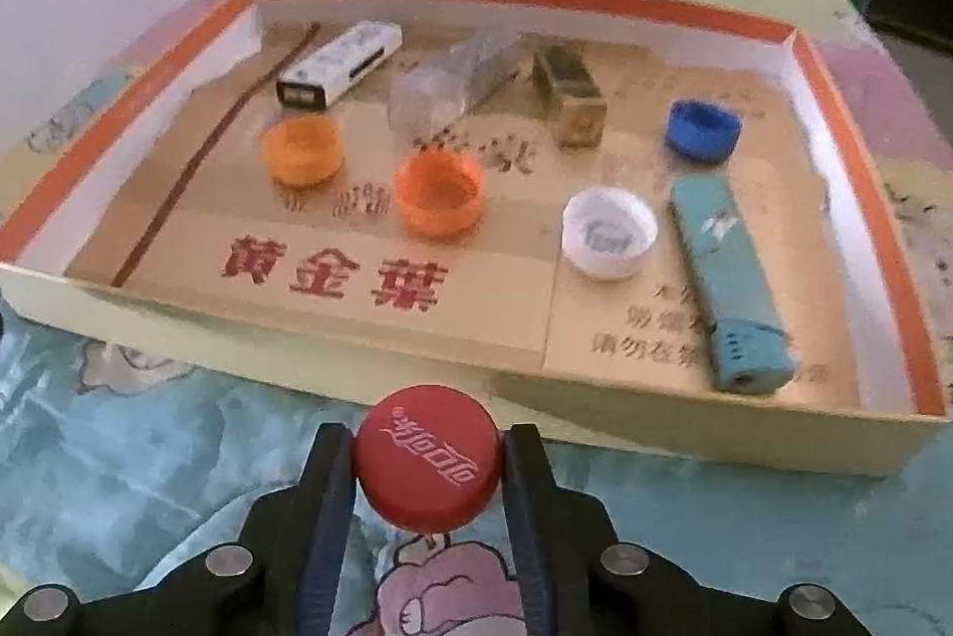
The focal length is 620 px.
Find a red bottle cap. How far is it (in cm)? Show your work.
Position in the image: (430, 463)
Edges: (396, 391), (463, 525)
Size in the image = sqrt((463 - 396)**2 + (525 - 391)**2) = 150 px
Actual size ~ 3.0 cm
Depth = focal length * actual size / size in the image = 620 * 3.0 / 150 = 12.4 cm
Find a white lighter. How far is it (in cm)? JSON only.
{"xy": [339, 66], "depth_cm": 26.1}
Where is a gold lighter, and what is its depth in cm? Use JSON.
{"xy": [568, 91], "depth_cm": 22.5}
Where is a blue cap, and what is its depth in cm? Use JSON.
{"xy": [704, 129], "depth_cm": 22.1}
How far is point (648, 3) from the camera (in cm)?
27.4
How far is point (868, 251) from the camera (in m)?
0.175
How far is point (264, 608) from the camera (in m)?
0.073
